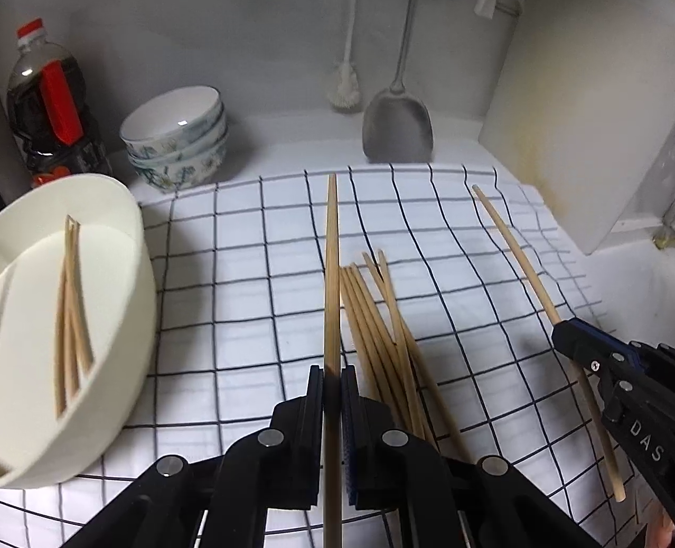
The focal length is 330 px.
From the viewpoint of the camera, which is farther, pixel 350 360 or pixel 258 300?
pixel 258 300

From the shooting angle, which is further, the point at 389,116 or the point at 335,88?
the point at 335,88

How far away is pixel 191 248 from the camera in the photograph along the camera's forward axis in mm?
281

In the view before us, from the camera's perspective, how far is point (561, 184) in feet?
1.15

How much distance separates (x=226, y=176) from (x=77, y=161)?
0.18 m

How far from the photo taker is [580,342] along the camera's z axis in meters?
0.13

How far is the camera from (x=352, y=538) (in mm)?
148

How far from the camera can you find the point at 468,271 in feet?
0.95

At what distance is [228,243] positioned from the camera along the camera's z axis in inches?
11.36

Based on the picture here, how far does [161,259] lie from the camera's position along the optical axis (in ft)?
0.89

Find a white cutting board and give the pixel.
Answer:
(597, 115)

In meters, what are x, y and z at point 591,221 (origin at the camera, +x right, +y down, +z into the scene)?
(0.325, -0.073, 0.317)

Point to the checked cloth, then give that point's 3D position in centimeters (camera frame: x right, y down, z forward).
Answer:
(237, 311), at (-7.8, 2.9, 24.6)

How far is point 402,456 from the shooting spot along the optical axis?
0.07 meters

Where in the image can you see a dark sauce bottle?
[53, 105]

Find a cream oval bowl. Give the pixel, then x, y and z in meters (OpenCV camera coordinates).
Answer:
(127, 321), at (-0.117, 0.025, 0.151)

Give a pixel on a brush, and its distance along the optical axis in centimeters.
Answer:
(346, 84), 36.7 centimeters

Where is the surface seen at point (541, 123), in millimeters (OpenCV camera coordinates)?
(285, -215, 353)

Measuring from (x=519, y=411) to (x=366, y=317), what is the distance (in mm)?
147

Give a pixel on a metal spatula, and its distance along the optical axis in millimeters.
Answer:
[399, 121], 344 millimeters

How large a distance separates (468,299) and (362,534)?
0.21 m

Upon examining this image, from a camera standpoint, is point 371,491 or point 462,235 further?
point 462,235

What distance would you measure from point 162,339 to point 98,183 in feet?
0.52
